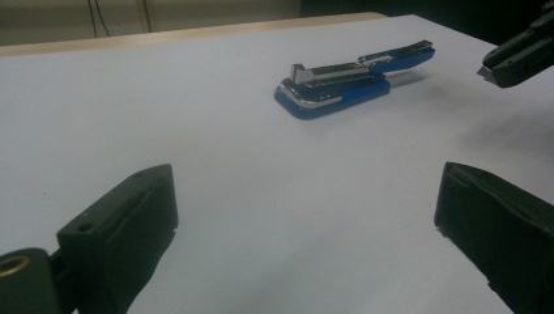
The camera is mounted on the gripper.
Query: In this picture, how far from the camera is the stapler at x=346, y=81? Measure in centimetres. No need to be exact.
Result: Approximately 29 cm.
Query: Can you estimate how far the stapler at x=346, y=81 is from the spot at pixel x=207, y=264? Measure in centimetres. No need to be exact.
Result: Approximately 22 cm.
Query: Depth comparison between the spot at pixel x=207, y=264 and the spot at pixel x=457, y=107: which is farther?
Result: The spot at pixel x=457, y=107.
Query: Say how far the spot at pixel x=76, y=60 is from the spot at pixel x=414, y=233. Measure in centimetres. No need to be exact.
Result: Approximately 37 cm.
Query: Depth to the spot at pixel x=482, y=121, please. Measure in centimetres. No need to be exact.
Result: Approximately 30 cm.
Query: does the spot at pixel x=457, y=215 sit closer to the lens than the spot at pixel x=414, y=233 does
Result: Yes.
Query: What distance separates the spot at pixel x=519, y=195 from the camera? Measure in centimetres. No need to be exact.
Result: Approximately 7 cm.
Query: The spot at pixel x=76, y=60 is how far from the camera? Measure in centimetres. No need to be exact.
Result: Approximately 31 cm.
